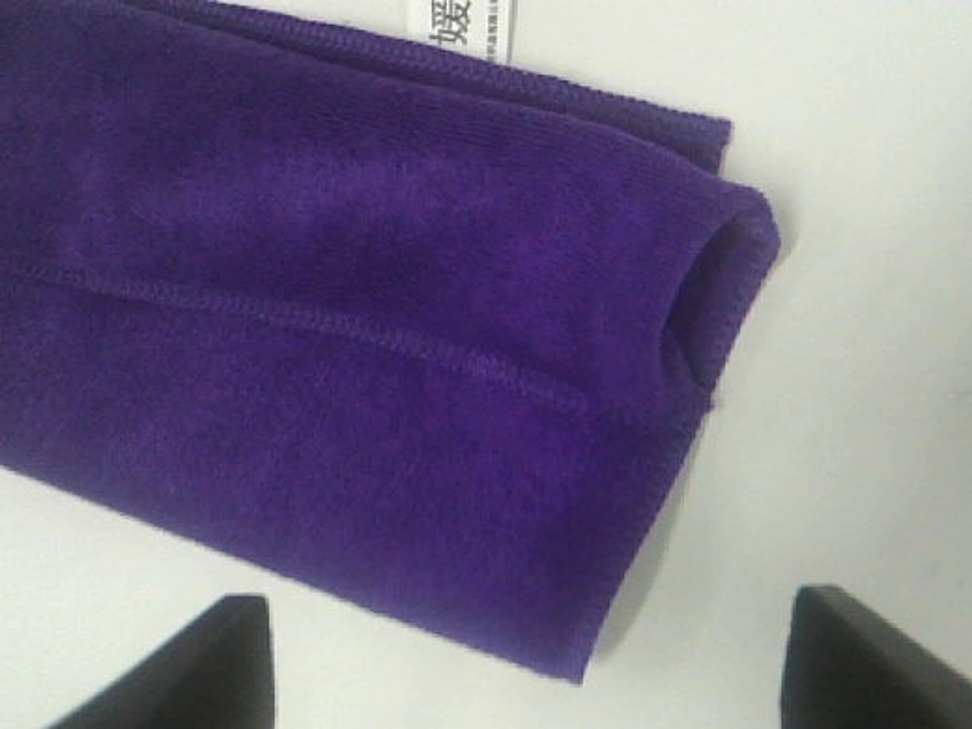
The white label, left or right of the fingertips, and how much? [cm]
left: 1 cm
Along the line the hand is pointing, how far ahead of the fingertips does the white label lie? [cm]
14 cm
